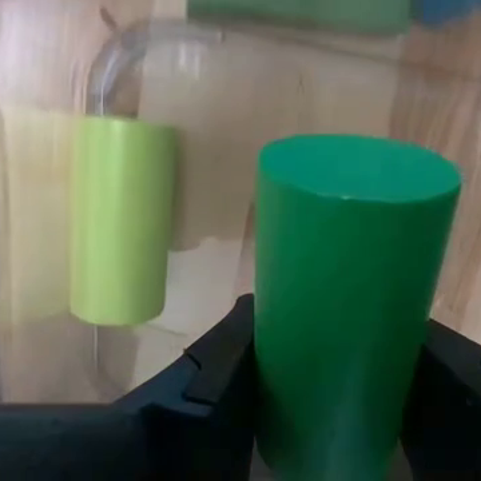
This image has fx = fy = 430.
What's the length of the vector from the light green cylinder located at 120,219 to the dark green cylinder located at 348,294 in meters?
0.084 metres
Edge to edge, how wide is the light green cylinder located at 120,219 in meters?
0.029 metres
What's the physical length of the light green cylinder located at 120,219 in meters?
0.061 metres
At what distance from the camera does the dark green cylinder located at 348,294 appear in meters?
0.062 metres
